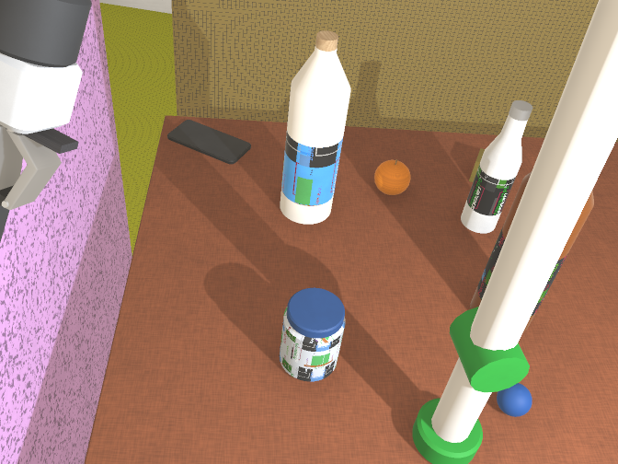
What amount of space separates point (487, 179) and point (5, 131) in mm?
766

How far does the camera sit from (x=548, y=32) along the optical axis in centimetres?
141.0

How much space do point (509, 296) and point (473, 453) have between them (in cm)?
26.0

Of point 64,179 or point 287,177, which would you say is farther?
point 287,177

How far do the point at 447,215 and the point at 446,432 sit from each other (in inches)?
17.96

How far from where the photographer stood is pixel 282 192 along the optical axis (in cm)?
103.2

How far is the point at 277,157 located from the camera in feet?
3.83

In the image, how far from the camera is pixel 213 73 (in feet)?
4.73

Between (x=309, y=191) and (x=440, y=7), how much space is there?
625 millimetres

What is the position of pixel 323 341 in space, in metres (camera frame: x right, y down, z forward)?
(0.017, 0.132, 0.757)

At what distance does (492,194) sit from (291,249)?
0.34 metres

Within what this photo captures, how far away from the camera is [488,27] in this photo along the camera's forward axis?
1.39 meters

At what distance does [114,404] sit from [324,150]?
0.46 metres

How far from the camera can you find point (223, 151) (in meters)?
1.15

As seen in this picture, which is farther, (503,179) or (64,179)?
(503,179)

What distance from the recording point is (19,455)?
789mm

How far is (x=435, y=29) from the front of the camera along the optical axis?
4.565ft

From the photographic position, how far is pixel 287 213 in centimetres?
104.0

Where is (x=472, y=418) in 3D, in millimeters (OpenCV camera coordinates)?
(181, 207, 701)

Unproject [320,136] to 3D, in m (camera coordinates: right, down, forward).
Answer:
(0.017, -0.140, 0.922)
